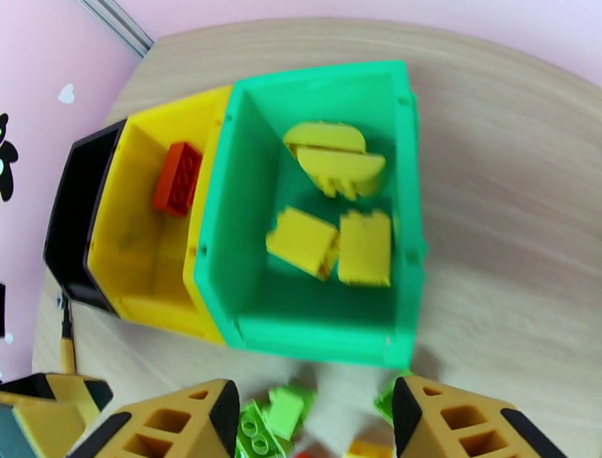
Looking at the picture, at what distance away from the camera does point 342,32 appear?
0.290m

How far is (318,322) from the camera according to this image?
7.19 inches

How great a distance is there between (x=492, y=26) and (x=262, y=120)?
0.251m

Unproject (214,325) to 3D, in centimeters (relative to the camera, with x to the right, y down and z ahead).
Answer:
(-6.2, 5.7, 19.3)

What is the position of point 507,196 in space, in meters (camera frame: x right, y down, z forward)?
(0.147, -0.031, 0.201)

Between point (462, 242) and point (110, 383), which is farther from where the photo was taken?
point (110, 383)

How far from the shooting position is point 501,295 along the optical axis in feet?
0.613

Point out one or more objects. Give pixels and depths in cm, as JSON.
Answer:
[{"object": "yellow bin", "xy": [143, 248], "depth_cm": 26.0}, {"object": "red brick", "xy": [177, 178], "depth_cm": 26.1}, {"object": "green bin", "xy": [316, 331], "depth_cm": 17.5}]

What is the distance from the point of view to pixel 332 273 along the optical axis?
225mm

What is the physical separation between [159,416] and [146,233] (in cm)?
23.3

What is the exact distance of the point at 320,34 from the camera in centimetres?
29.9

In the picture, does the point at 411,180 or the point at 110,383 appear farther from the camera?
the point at 110,383

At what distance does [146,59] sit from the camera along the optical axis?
1.361ft

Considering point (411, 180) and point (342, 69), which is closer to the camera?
point (411, 180)

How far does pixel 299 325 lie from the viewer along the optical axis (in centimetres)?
17.9

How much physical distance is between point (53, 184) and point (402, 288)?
557 mm

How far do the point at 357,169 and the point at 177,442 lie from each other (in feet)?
0.610

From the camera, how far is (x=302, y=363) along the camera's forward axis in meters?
0.218
